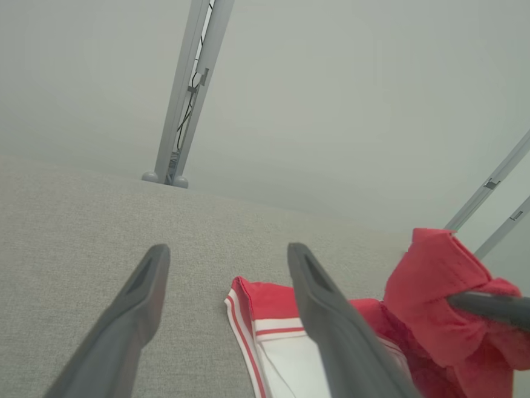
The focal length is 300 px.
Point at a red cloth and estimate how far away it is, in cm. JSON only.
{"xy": [466, 350], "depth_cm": 17.1}
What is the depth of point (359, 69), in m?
0.68
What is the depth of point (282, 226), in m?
0.47
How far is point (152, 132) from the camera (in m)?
0.67
